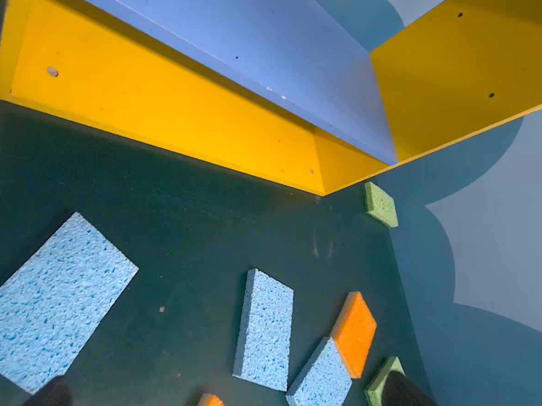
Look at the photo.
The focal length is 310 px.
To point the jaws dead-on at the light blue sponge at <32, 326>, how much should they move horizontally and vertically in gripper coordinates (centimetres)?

Left 14.3 cm, down 9.0 cm

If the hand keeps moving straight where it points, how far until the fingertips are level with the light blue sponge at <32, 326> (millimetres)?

~110 mm

